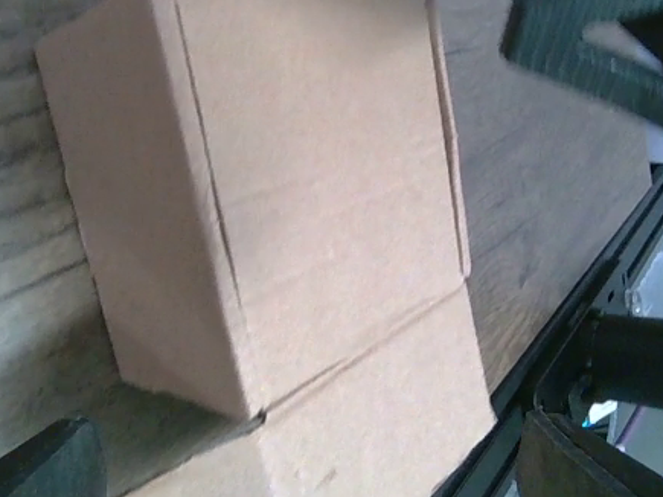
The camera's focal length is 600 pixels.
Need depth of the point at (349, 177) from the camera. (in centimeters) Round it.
16 centimeters
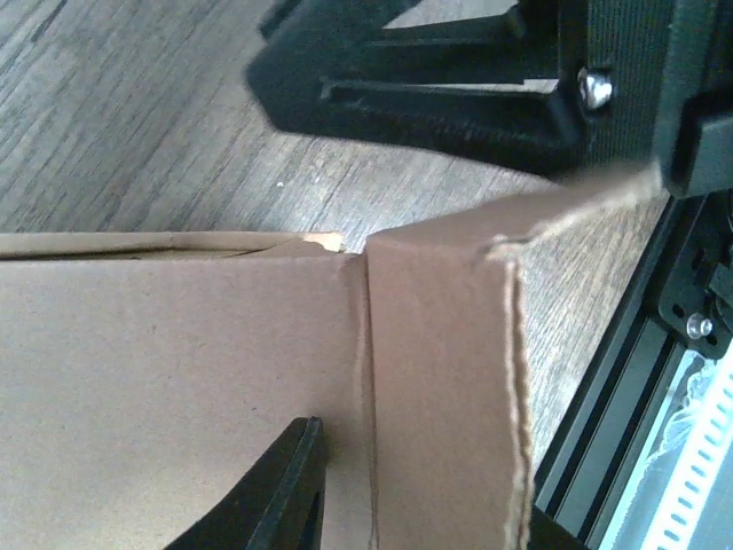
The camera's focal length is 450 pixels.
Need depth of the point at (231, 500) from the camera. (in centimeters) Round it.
6 centimeters
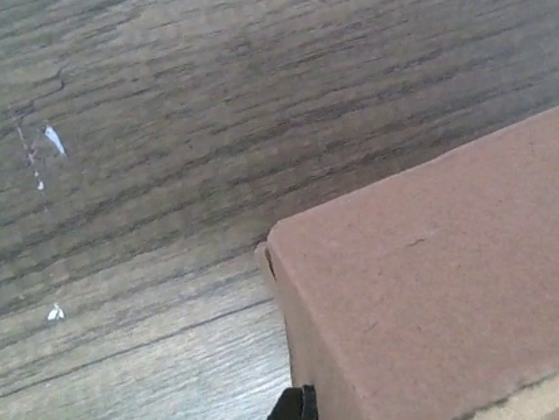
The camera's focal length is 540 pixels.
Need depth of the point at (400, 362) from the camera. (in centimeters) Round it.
8 centimeters
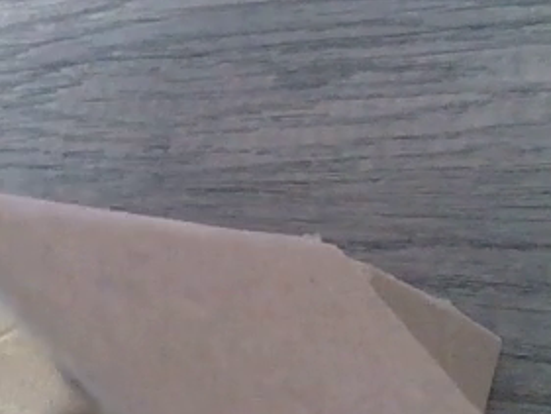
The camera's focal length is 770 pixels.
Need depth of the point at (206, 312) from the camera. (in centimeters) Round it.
9 centimeters
